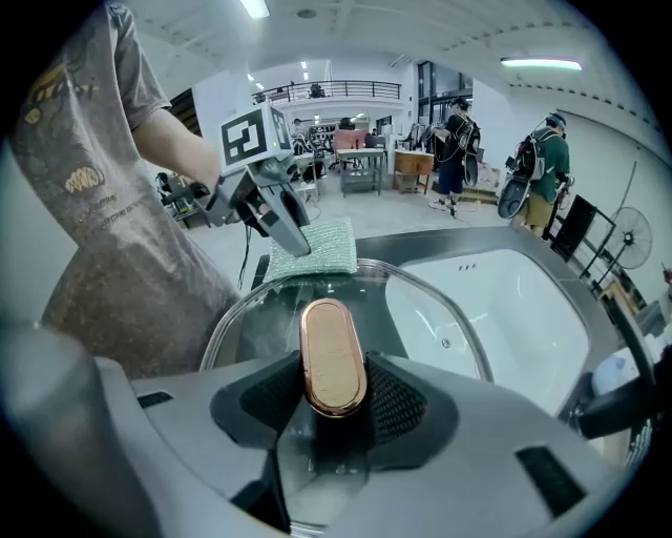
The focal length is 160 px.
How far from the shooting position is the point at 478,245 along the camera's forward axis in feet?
0.89

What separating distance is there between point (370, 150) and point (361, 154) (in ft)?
0.59

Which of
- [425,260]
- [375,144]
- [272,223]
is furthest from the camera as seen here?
[375,144]

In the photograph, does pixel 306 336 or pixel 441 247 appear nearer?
pixel 306 336

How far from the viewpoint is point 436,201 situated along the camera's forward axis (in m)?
2.48

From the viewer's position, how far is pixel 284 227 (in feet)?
0.61

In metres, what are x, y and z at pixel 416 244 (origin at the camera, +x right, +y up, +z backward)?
(0.152, 0.055, -0.277)

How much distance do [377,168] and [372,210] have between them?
1.09 meters

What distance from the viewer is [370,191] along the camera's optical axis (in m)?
2.79

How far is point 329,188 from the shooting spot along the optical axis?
9.808ft

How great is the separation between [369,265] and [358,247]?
58 mm

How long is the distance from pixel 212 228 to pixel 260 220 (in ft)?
9.64

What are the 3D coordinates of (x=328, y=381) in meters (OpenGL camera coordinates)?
(-0.004, -0.063, -0.081)

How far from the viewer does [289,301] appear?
21.1 centimetres

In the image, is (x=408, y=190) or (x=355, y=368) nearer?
(x=355, y=368)

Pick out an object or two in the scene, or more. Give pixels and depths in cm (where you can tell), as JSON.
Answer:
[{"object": "glass", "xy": [275, 308]}, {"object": "knob", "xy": [333, 356], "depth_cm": 9.1}]

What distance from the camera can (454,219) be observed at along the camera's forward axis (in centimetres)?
202.3

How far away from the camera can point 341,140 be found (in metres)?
2.42
